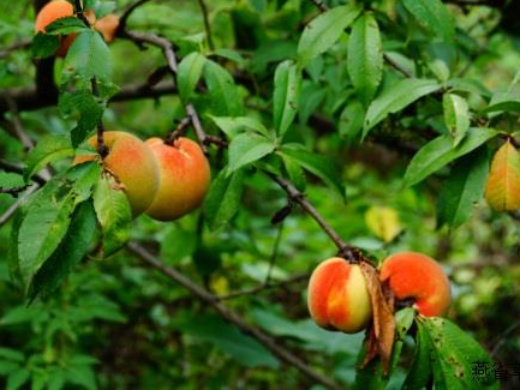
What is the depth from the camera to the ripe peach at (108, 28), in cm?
161.0
